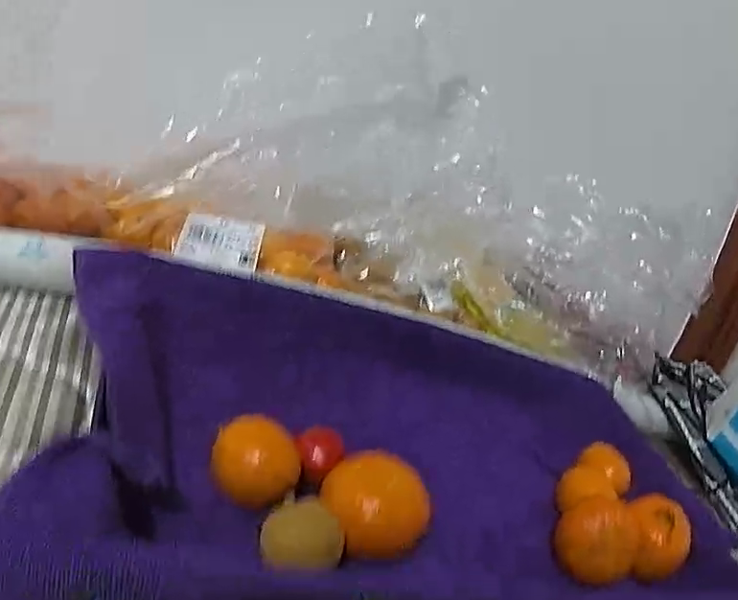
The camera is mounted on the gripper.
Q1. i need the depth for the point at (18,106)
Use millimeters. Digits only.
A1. 328

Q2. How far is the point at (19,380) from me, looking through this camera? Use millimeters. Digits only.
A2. 226

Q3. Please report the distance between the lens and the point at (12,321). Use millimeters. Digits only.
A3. 266

